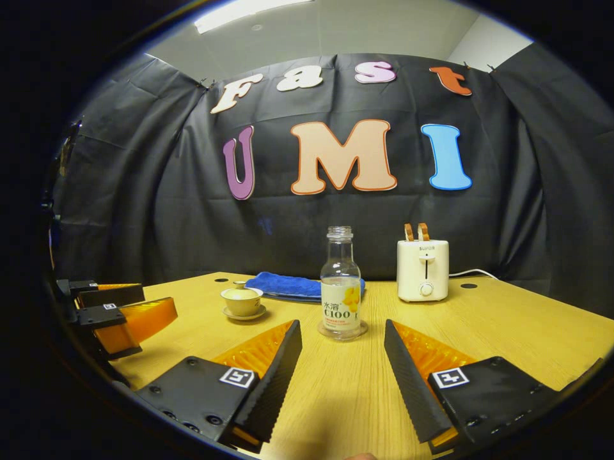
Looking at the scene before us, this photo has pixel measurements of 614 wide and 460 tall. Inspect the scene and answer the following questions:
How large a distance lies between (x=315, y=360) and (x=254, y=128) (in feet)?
3.286

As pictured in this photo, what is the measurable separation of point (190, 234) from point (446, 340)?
972mm

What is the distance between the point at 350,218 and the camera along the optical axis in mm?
720

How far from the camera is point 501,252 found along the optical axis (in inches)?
20.39

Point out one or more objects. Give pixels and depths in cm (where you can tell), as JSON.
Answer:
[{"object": "bottle", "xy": [341, 287], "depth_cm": 30.8}, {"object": "table", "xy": [513, 331]}, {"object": "white toaster", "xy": [423, 270], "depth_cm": 43.1}, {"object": "teacup", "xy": [242, 300], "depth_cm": 39.9}]

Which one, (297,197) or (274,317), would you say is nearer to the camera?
(274,317)

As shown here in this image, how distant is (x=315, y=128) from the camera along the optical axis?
764 mm

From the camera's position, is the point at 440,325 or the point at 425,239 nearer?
the point at 440,325

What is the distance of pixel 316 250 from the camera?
0.764 meters

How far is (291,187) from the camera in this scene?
0.787m

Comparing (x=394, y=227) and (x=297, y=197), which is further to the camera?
(x=297, y=197)

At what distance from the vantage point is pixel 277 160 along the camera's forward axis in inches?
31.64

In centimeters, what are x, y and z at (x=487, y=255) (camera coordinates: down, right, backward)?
(11.1, 68.0, -54.6)

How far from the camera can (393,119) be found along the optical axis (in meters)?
0.671

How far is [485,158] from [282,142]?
0.869m

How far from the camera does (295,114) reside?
31.44 inches

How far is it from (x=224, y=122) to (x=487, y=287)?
4.768 ft

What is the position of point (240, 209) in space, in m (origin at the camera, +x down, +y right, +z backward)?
(-0.095, -0.280, -0.819)
